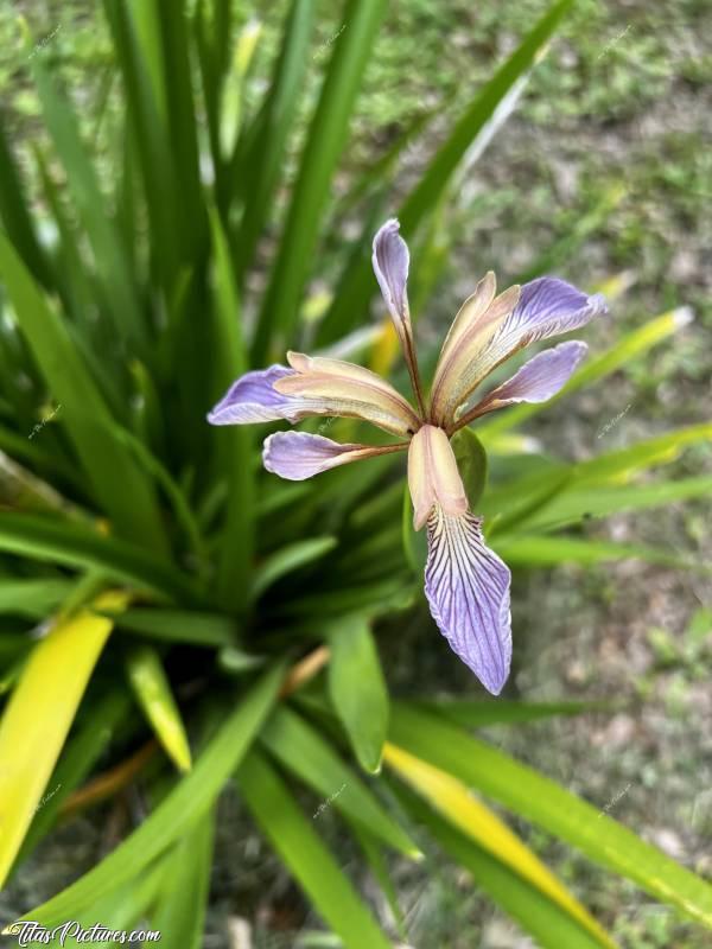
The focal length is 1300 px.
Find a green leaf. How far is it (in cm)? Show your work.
Location: (231, 437)
Edges: (214, 209), (239, 607)
Apparent size = √((239 - 214)² + (607 - 209)²) = 399 px
Physical size ≈ 12.0 cm
Distance from the camera = focal length · physical size / apparent size = 1300 · 12.0 / 399 = 39.1 cm
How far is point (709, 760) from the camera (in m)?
0.521
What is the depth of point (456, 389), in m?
0.276
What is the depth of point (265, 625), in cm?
46.9
